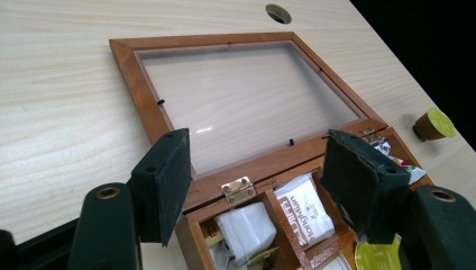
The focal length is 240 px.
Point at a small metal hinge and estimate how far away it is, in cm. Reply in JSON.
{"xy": [238, 190], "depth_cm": 17.8}
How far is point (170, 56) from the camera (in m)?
0.280
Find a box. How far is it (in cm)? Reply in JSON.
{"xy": [245, 87], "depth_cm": 30.1}
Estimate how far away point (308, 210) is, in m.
0.208
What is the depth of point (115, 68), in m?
0.247
